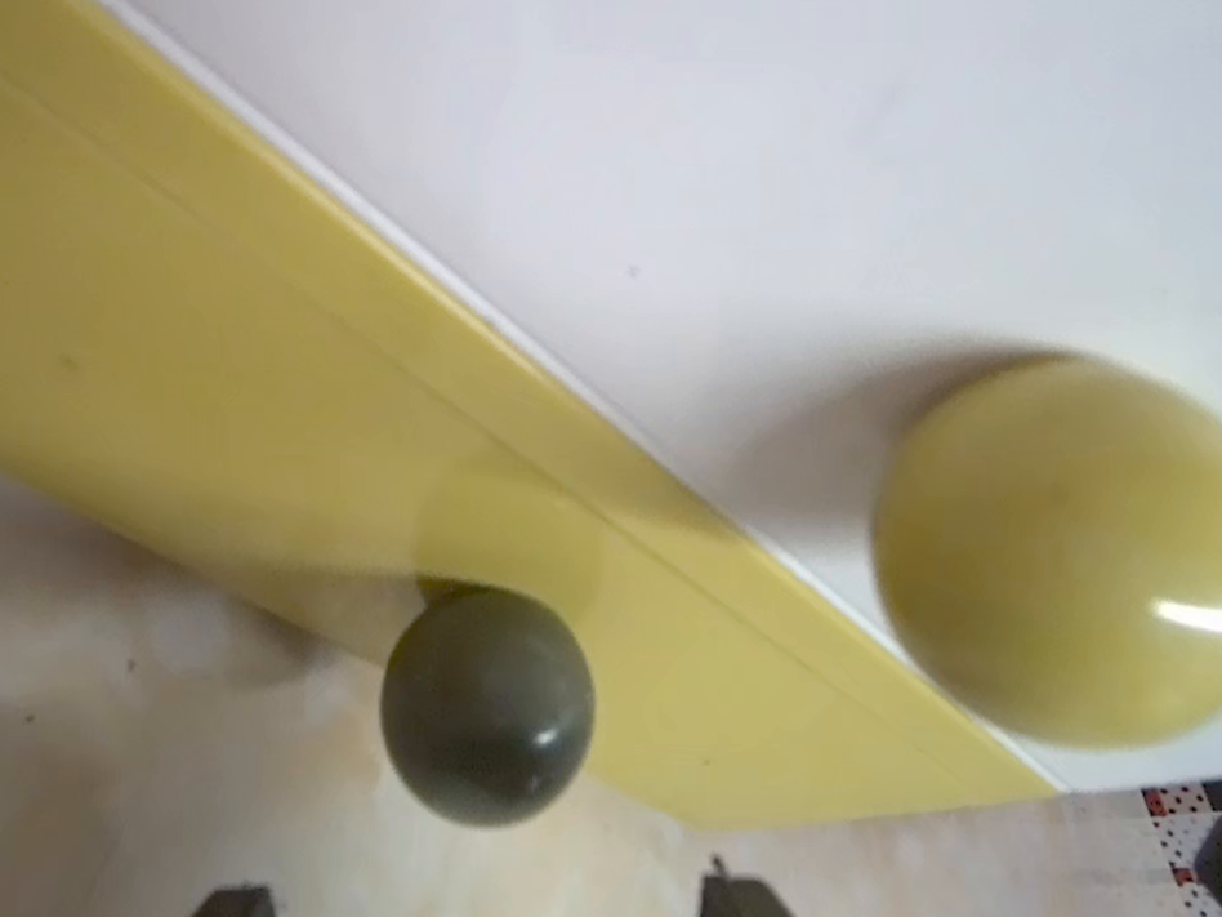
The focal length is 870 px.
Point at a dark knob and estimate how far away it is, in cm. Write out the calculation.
Position in the image: (487, 726)
Edges: (380, 695), (594, 719)
Span in the image = sqrt((594 - 380)**2 + (719 - 695)**2) = 215 px
True span ~ 2.6 cm
Distance from the camera = focal length * true span / span in the image = 870 * 2.6 / 215 = 10.5 cm
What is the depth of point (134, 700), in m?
0.12
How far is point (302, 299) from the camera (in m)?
0.08
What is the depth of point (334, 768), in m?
0.13
